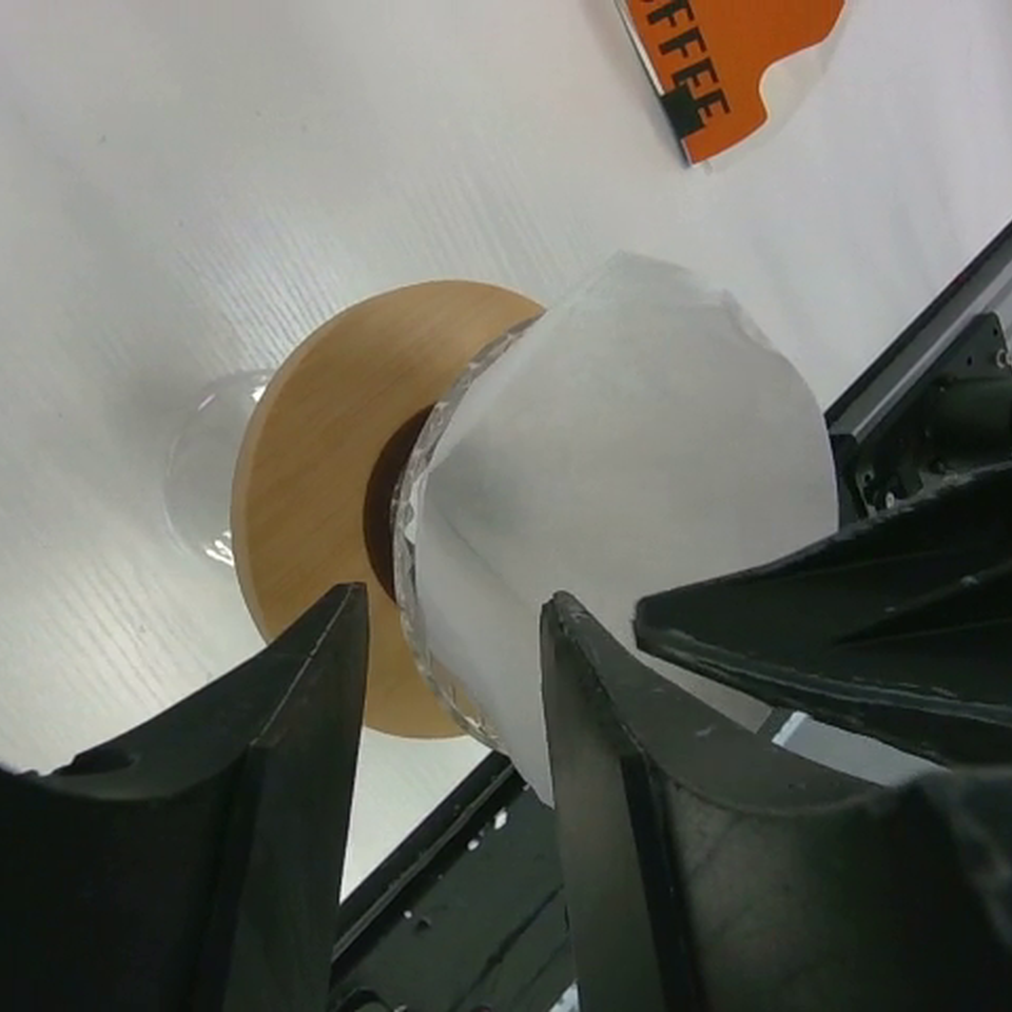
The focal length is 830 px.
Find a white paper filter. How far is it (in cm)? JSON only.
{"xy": [637, 452], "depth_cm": 16.9}
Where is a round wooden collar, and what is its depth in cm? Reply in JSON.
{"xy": [334, 426], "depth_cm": 19.4}
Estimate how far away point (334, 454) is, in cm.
19.5
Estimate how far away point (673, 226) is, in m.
0.44
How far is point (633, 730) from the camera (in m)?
0.08
